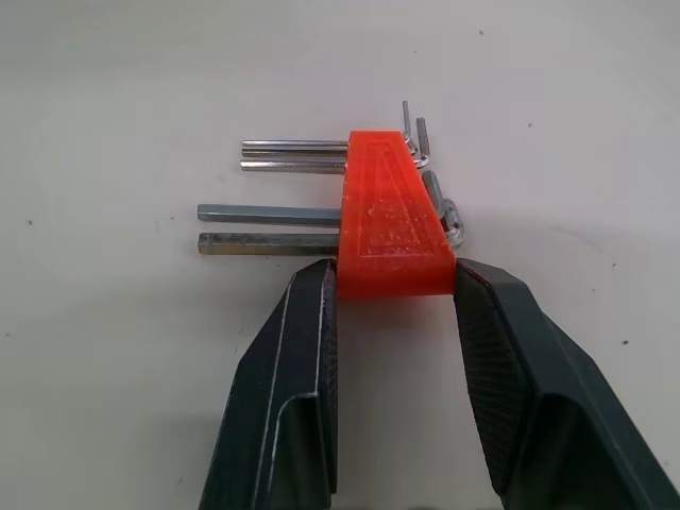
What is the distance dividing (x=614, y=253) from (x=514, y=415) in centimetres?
7.9

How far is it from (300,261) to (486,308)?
1.85 inches

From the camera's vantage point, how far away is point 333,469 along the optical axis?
0.066 meters

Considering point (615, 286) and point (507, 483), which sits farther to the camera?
point (615, 286)

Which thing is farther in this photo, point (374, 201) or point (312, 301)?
point (374, 201)

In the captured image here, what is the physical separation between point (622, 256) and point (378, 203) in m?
0.073

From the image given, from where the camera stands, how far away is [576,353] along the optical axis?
63 mm

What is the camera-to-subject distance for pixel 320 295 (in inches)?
3.03

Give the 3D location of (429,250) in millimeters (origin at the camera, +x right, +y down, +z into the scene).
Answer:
(22, -1, 95)

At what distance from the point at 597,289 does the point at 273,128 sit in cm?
9.8

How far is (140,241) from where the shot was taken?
10.8 centimetres

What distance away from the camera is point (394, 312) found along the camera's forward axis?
9.2 centimetres

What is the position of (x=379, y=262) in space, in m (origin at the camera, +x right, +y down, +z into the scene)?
(0.010, 0.002, 0.093)

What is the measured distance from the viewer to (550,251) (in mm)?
109

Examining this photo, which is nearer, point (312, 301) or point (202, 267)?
point (312, 301)

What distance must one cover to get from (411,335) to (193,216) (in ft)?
0.214

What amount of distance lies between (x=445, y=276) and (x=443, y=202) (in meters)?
0.023

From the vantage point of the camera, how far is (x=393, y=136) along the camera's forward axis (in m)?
0.119

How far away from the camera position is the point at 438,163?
0.114m

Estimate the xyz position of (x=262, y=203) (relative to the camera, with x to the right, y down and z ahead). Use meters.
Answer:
(-0.019, -0.014, 0.111)

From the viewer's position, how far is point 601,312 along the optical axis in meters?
0.105
